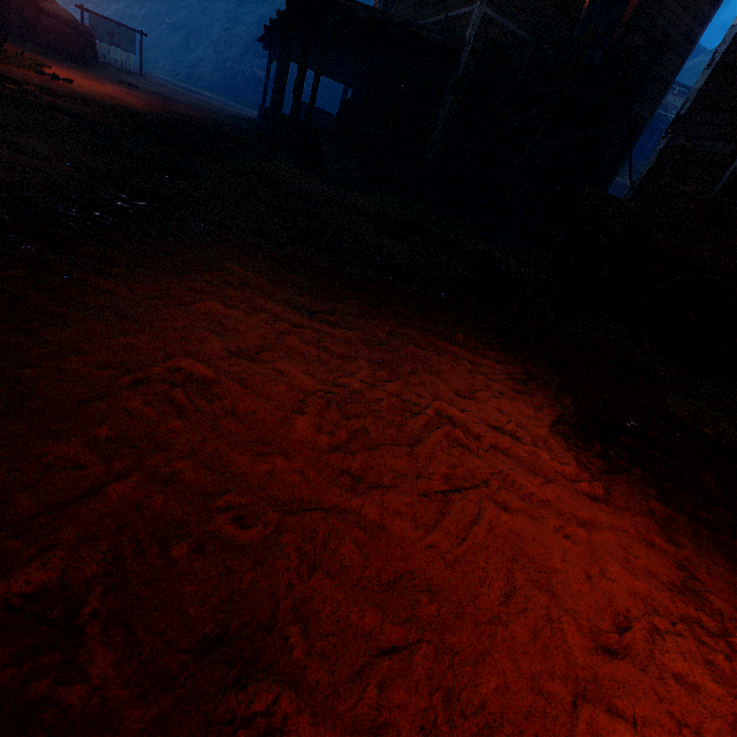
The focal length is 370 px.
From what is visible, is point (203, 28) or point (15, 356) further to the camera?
point (203, 28)

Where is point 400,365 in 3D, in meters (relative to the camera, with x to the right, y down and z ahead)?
(0.21, -0.02, 2.49)

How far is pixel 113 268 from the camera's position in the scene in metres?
2.32

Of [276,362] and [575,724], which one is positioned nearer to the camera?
[575,724]

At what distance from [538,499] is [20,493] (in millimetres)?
2004

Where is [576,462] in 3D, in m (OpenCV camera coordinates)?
(1.24, 0.56, 2.19)

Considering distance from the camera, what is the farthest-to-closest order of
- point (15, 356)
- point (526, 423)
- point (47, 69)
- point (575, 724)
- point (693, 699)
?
point (47, 69), point (526, 423), point (15, 356), point (693, 699), point (575, 724)

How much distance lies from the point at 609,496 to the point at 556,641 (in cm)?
107

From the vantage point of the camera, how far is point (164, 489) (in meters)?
1.22

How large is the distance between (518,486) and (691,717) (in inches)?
34.9

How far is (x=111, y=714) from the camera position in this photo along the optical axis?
30.9 inches

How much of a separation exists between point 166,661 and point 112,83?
18345 millimetres

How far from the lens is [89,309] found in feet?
6.31

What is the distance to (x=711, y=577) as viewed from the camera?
172 centimetres

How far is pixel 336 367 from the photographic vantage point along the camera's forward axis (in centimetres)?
220

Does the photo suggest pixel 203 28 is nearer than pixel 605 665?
No

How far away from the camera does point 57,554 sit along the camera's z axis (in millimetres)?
975

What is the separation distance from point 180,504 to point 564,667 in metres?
1.33

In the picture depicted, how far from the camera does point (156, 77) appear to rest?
30016 millimetres

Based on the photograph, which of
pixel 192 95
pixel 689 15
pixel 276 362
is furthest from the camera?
pixel 192 95

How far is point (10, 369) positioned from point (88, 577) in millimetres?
985

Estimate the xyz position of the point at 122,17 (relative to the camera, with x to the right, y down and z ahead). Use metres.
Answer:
(-36.26, -51.71, 54.34)

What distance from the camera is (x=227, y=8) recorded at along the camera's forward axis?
54062 millimetres
